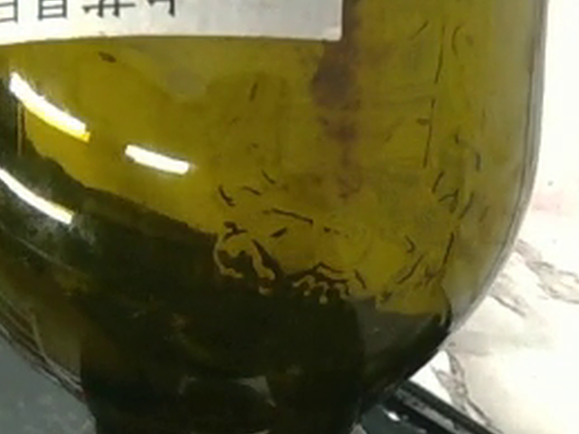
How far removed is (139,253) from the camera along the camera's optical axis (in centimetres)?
7.8

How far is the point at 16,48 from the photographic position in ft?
0.254

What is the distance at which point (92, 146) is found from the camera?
7.7 cm

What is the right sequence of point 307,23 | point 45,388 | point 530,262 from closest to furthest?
point 307,23 → point 530,262 → point 45,388

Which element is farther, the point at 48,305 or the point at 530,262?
the point at 530,262

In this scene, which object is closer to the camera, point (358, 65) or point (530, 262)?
point (358, 65)

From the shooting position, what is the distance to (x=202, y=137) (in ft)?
0.251

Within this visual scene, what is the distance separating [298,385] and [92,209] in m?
0.027

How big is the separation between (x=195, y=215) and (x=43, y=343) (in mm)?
24

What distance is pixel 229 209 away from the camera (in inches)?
3.06

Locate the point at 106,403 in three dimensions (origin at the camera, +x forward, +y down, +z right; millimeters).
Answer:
(92, 20, -20)

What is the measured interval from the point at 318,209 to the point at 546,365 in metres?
0.277

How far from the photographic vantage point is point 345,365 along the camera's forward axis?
0.086m

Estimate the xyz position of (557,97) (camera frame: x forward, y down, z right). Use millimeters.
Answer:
(303, -40, 91)

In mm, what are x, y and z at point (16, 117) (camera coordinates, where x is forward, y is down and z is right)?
(79, -9, -24)

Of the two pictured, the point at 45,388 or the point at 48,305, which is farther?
the point at 45,388

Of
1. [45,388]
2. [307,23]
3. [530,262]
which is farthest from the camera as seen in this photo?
[45,388]

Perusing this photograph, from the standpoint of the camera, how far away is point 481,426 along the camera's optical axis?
0.358m

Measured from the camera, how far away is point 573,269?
316mm

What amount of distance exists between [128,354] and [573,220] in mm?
255

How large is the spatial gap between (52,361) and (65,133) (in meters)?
0.027

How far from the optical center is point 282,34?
0.075 m

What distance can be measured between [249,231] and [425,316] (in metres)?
0.022
